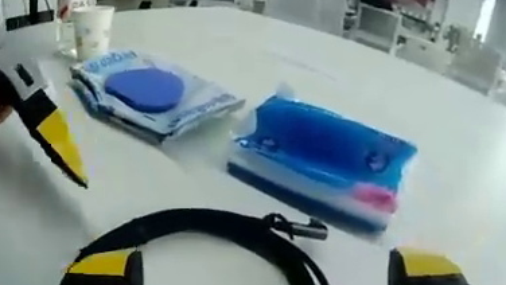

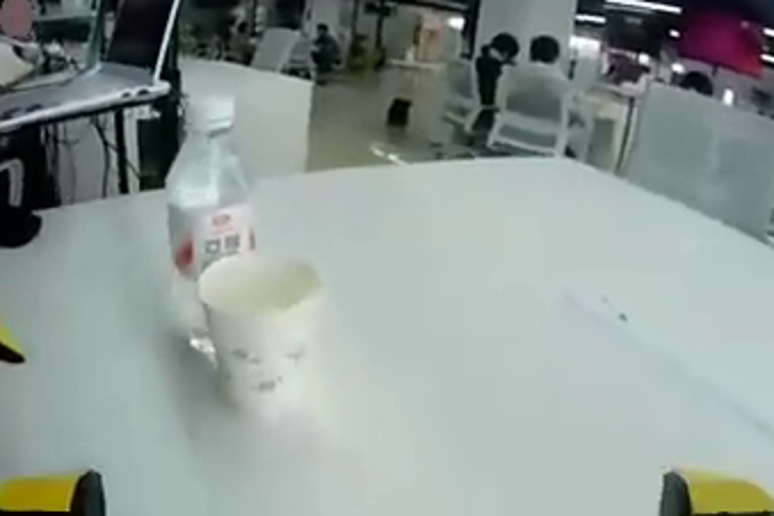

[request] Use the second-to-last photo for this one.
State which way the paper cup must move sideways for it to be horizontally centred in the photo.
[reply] Right
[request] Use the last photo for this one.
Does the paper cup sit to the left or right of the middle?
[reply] Left
